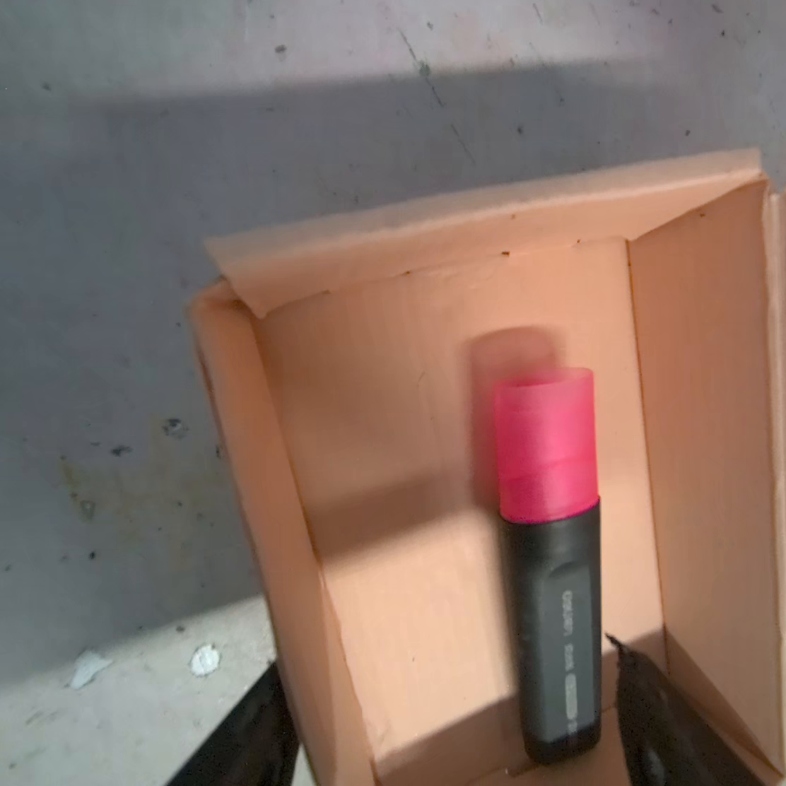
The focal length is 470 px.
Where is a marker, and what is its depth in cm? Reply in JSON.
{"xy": [543, 407], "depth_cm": 11.1}
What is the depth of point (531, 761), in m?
0.139
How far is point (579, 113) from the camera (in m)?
0.123
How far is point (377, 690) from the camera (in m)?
0.125
